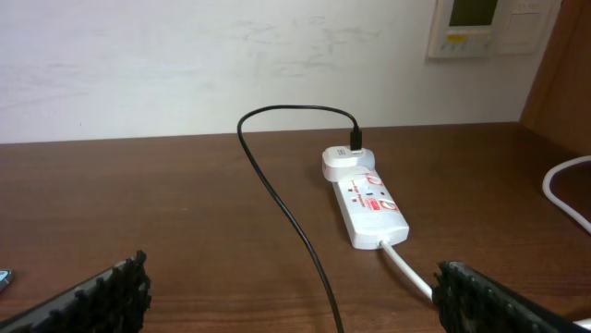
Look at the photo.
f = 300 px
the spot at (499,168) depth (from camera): 0.482m
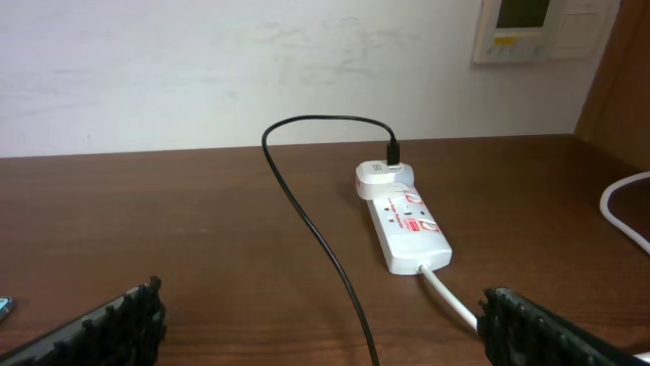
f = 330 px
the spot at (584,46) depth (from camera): 0.569m
